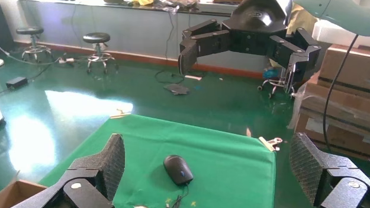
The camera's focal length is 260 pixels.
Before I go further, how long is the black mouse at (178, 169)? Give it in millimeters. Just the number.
91
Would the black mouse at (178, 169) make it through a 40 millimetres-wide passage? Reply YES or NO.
NO
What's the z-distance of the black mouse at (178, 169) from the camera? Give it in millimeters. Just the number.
675
